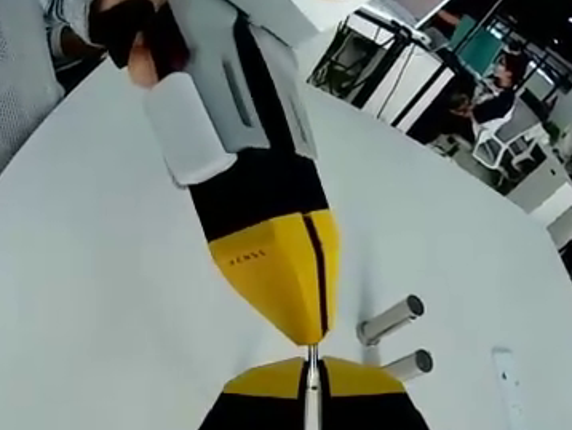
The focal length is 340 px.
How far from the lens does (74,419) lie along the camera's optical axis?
145 mm

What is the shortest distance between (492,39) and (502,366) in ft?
5.778

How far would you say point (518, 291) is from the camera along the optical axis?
19.40 inches

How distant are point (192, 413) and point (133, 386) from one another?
0.041m

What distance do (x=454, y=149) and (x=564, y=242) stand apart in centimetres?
198.5

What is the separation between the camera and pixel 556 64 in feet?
13.018

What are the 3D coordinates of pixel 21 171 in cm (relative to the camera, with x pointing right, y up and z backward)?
(-22.3, 3.5, -22.0)

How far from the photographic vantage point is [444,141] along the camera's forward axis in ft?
8.125

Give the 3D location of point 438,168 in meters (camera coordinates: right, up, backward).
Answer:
(0.300, 0.091, -0.617)

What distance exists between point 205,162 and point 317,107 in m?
0.465

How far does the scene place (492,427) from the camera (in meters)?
0.277

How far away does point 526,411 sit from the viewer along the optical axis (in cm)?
31.6

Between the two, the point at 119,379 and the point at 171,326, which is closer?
the point at 119,379

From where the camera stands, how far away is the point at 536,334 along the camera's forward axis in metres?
0.440

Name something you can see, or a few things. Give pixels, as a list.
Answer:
- cotter pin (307, 371)

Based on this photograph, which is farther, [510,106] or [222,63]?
[510,106]

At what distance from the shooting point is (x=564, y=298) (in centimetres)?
61.6

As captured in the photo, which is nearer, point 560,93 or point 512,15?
point 512,15
